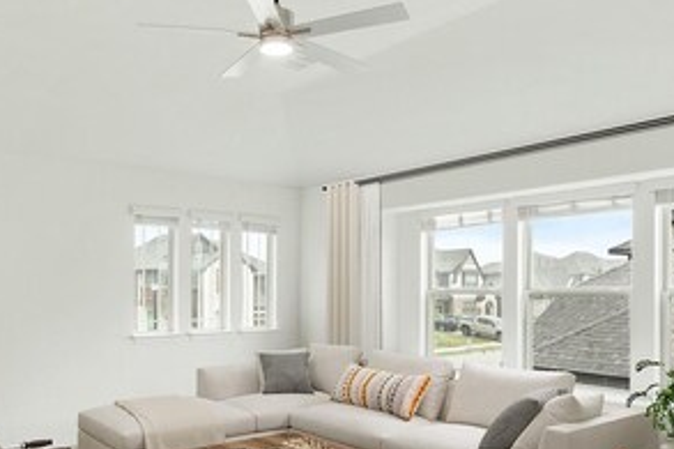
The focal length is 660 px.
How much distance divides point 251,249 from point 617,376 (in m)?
3.66

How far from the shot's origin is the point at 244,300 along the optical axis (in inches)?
265

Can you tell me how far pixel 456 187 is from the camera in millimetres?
5596

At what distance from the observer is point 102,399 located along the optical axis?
5.64m

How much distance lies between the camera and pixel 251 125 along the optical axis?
230 inches

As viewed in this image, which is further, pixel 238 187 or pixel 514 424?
pixel 238 187

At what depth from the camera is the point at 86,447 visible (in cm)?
456

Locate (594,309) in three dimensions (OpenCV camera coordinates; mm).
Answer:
(1864, 640, 4920)

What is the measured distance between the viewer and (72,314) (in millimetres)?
5524

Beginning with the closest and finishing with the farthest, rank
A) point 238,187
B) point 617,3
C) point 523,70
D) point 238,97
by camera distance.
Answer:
1. point 617,3
2. point 523,70
3. point 238,97
4. point 238,187

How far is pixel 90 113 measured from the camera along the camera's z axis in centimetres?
514

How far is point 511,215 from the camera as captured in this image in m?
5.45

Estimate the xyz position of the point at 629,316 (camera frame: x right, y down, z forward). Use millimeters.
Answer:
(2006, 655, 4675)

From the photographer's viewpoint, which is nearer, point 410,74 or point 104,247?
point 410,74

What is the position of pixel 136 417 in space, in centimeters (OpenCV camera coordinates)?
(-137, 133, 436)

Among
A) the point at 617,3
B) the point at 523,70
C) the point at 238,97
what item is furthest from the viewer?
the point at 238,97

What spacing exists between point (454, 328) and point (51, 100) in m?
3.81

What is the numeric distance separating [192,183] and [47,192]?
1363 millimetres

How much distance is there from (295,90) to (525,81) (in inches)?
74.3

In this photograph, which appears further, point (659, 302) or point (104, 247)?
point (104, 247)

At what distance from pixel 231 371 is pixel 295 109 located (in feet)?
7.56

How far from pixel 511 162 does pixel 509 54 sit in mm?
1089

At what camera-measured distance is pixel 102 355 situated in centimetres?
567
